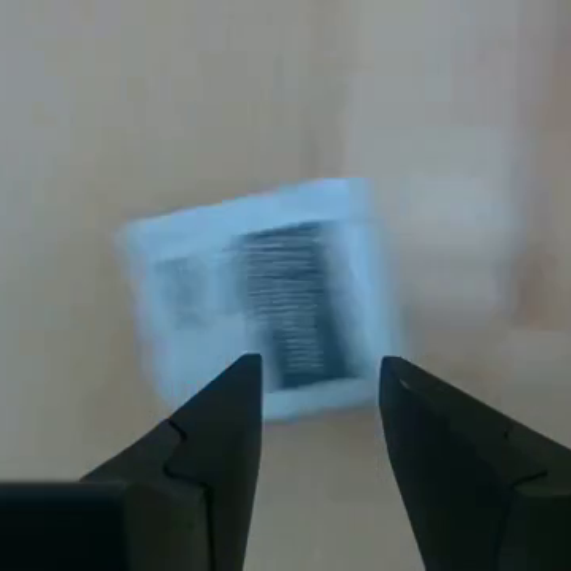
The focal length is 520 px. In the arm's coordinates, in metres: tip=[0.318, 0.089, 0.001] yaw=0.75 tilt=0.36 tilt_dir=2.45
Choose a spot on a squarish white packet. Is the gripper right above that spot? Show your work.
Squarish white packet: pixel (260, 297)
Spot straight below the gripper: (324, 370)
Offset right in the image ~ -0.015 m
Offset up in the image ~ 0.016 m
Image right, in the arm's axes = (cos(yaw), sin(yaw)) = (cos(0.75), sin(0.75)) = (0.732, 0.682)
Image up, in the arm's axes = (-sin(yaw), cos(yaw)) = (-0.682, 0.732)
Move = offset right * image right + offset up * image up = -0.015 * (0.732, 0.682) + 0.016 * (-0.682, 0.732) = (-0.022, 0.001) m
New position = tip + move = (0.318, 0.089) + (-0.022, 0.001) = (0.296, 0.090) m
Length of the move = sqrt((-0.022)**2 + 0.001**2) = 0.022 m
Lined up (within 0.02 m)? 0.022 >= 0.02, so no
